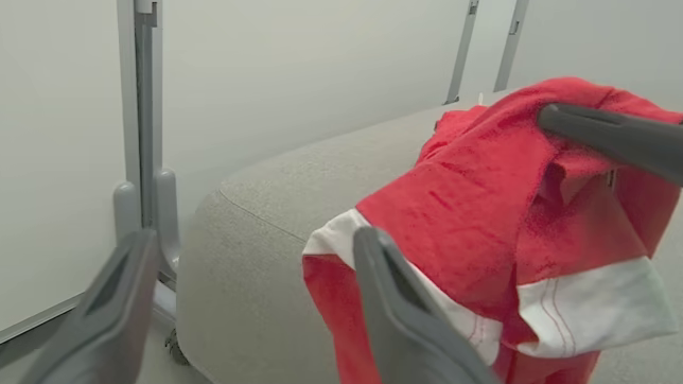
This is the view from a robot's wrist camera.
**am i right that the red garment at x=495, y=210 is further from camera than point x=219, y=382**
No.

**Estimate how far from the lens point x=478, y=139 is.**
21.8 centimetres.

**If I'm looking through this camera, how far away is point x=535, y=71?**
144.8 centimetres.

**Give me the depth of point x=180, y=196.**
88.2 centimetres.

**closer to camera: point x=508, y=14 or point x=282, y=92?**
Point x=282, y=92.

